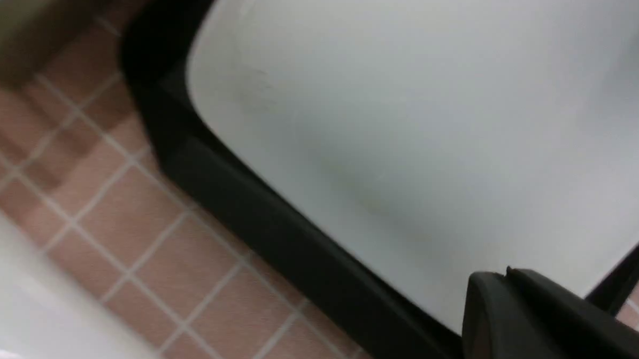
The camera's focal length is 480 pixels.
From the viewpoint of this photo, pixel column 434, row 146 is 0.293 metres away.
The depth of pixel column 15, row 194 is 0.266 metres.
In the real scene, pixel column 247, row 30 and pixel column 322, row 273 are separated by 0.149 metres, point to point.
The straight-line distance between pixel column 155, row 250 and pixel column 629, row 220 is 0.286 metres.
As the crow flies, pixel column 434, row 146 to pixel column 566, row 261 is 0.106 metres.
